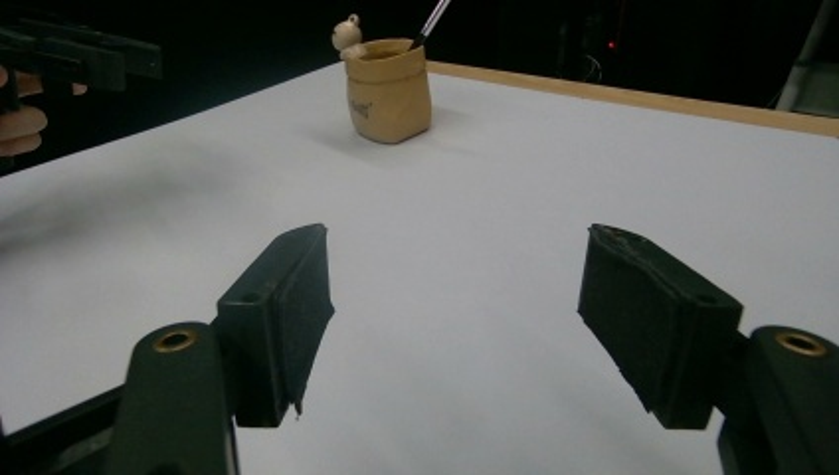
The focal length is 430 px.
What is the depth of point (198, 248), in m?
0.300
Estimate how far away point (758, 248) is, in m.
0.233
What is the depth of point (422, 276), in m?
0.250
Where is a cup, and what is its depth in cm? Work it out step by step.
Pixel: (388, 94)
Endpoints: (349, 96), (427, 86)
Apparent span = √((427 − 349)² + (96 − 86)²) = 79 px
Actual span ≈ 7.2 cm
Distance = focal length × actual span / apparent span = 430 × 7.2 / 79 = 39.2 cm
